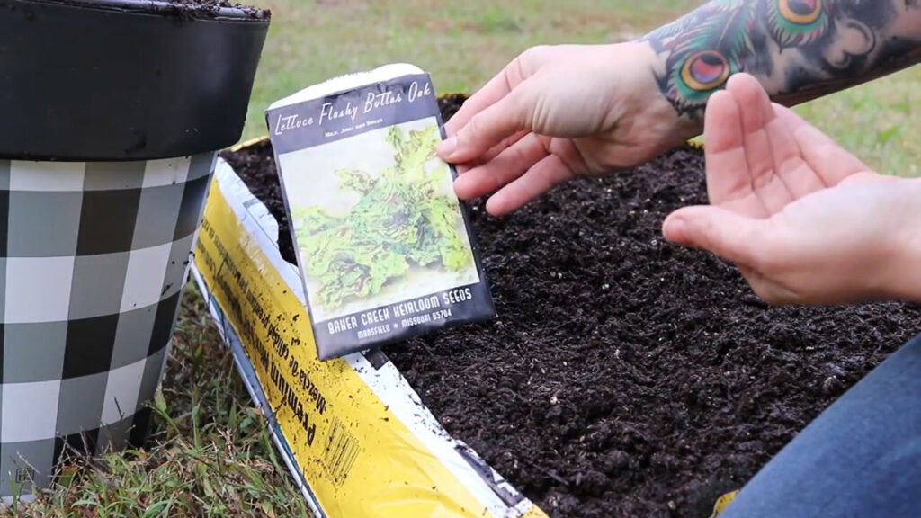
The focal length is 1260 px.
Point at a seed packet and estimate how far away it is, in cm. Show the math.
Location: (374, 210)
Opposite edges: (341, 77), (407, 337)
Apparent span = √((407 − 341)² + (337 − 77)²) = 268 px
Physical span ≈ 13.2 cm
Depth = focal length × physical span ÷ apparent span = 1260 × 13.2 ÷ 268 = 62.1 cm
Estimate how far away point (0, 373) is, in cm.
59.3
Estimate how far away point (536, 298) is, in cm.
66.2
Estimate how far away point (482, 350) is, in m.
0.614
